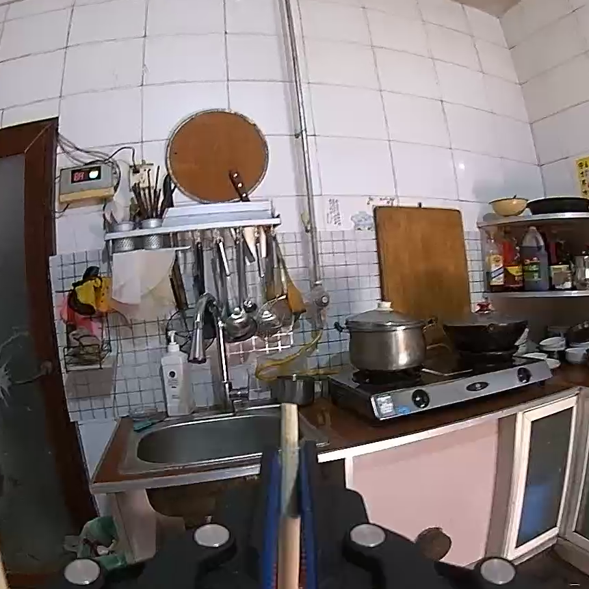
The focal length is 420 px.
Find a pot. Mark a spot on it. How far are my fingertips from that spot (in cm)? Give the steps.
Where the fingertips would meet: pixel (289, 459), depth: about 12.9 cm
Pot: pixel (385, 341), depth: about 120.1 cm
Forward = object depth - fingertip depth = 120.1 - 12.9 = 107.2 cm
Right of the fingertips: about 28.6 cm
Down from the fingertips: about -4.4 cm
Straight-line distance = sqrt(forward^2 + right^2 + down^2) = sqrt(107.2^2 + 28.6^2 + (-4.4)^2) = 111.0 cm
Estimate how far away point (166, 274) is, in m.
1.279
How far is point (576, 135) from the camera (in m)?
1.508
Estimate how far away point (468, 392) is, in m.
1.149
